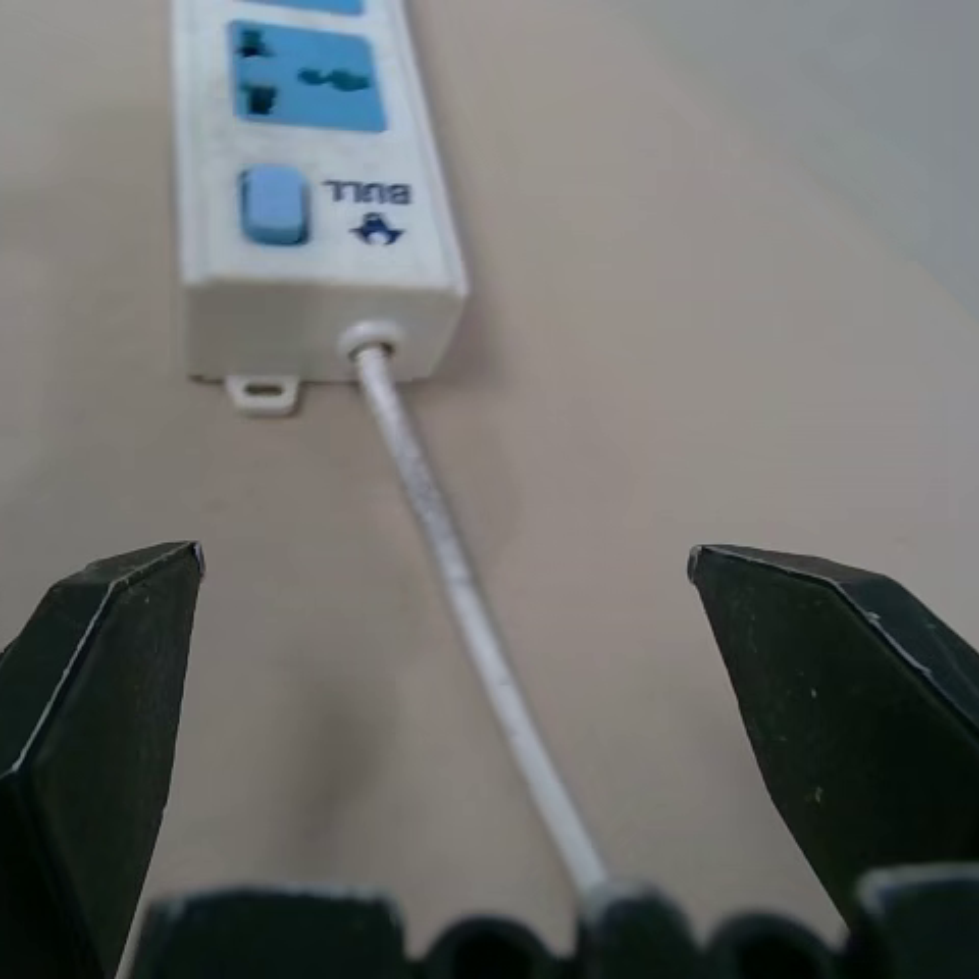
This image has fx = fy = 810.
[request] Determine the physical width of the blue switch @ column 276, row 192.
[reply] 1.3 centimeters
